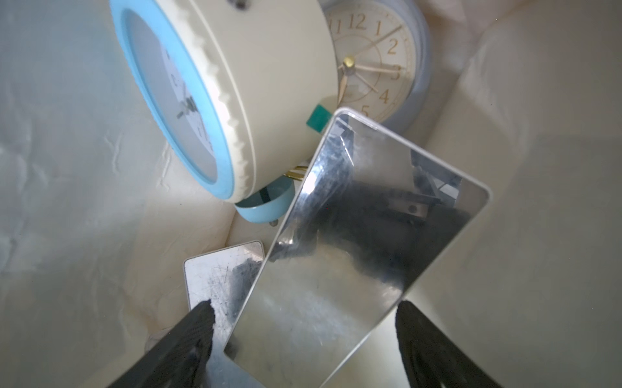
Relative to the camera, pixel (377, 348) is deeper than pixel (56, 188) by 4.3 cm.
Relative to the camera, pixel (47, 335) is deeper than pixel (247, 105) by 5.2 cm.
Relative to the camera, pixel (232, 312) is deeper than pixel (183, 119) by 5.2 cm.
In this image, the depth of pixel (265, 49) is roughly 6.1 cm.
